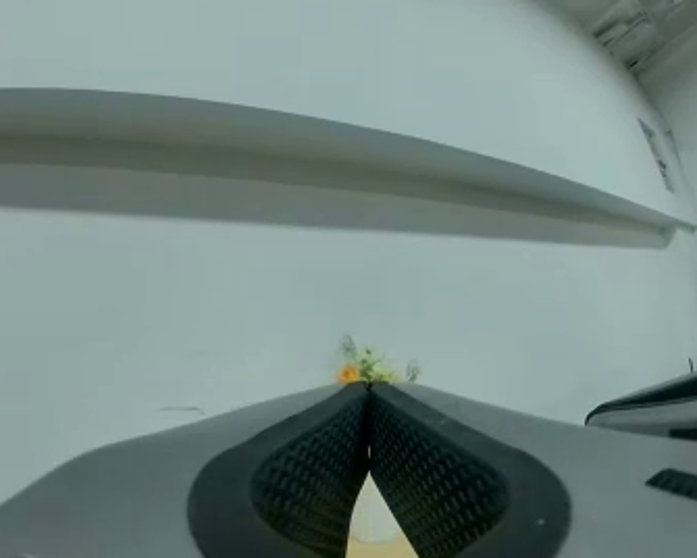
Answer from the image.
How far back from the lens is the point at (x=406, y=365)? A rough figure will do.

712 millimetres, roughly.

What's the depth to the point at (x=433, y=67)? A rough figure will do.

Somewhere near 710 millimetres.

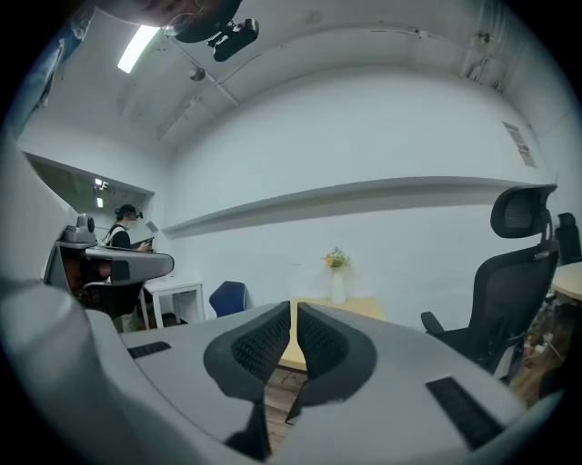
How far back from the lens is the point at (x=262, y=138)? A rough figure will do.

1206 millimetres, roughly.

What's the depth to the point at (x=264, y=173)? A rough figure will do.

Somewhere near 1111 millimetres.

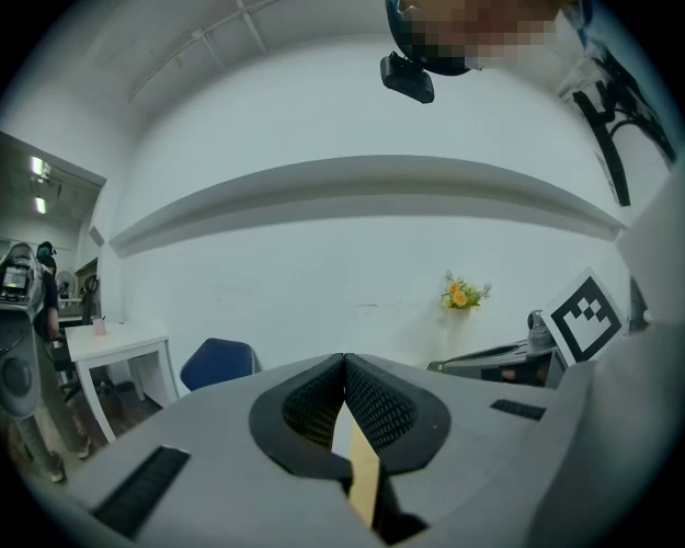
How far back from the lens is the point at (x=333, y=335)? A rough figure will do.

636 millimetres, roughly.

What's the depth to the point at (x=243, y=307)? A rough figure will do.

Somewhere near 688 millimetres.

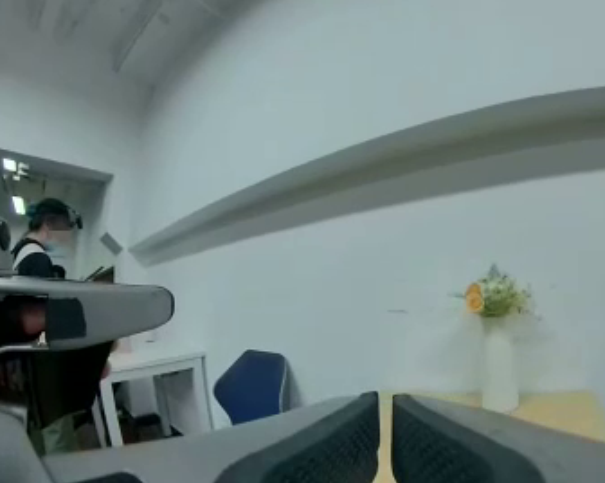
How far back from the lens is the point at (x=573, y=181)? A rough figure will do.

498 millimetres, roughly.

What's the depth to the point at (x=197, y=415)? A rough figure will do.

Somewhere near 1673 millimetres.

